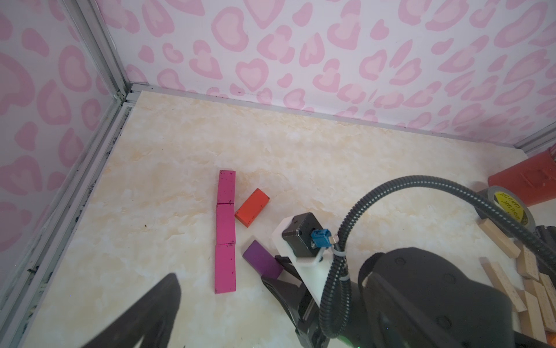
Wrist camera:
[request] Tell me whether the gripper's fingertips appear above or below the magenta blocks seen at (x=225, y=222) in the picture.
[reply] In the picture, the gripper's fingertips are below the magenta blocks seen at (x=225, y=222).
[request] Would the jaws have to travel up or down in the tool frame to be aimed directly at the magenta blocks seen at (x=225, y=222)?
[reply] You'd move down.
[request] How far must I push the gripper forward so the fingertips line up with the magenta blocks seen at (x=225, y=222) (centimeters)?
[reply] Roughly 18.0 centimeters ahead of the tips.
